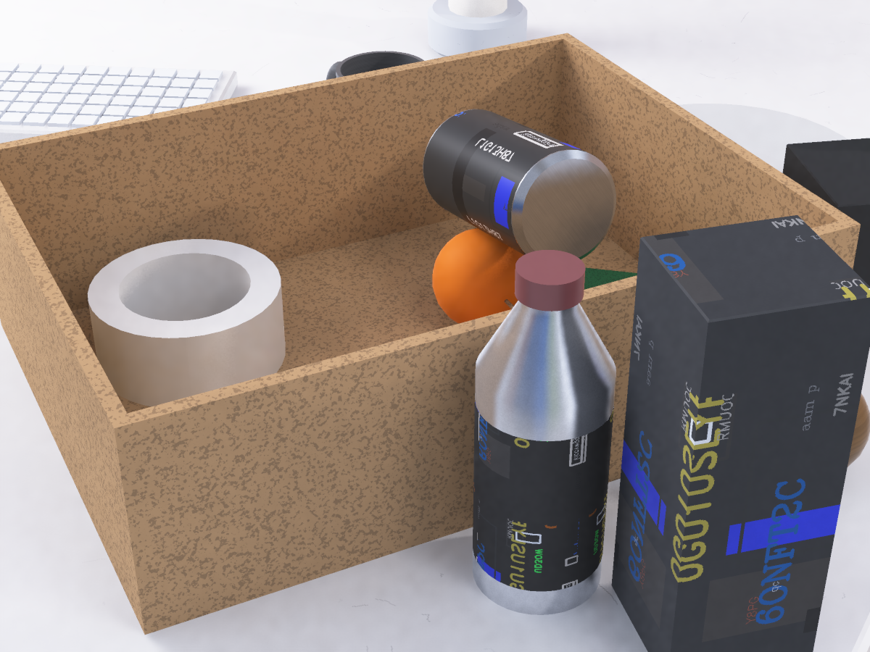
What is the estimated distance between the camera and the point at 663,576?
25.53 inches

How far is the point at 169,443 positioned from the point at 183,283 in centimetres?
27.1

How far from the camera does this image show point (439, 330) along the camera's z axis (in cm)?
69.2

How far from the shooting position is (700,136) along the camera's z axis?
0.877m

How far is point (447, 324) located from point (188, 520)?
0.284 meters

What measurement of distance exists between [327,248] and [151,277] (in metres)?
0.143

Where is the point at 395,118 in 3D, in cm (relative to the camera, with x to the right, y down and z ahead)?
(-2.6, -13.5, 96.6)

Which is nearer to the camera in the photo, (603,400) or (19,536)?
(603,400)

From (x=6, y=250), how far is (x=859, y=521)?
475 mm

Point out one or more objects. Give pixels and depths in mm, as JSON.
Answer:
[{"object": "bottle", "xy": [542, 444], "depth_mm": 649}, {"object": "can", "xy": [519, 184], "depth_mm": 799}]

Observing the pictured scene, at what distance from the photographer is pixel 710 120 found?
113.5 cm

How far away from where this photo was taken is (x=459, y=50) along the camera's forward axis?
1.261 m

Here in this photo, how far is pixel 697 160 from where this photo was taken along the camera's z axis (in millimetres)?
886

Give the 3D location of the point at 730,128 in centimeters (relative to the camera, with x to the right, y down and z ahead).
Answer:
(22.5, -15.0, 113.0)

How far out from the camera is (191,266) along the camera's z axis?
0.897m

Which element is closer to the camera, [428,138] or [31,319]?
[31,319]

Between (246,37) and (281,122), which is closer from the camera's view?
(281,122)

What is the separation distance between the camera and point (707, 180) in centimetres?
88.1
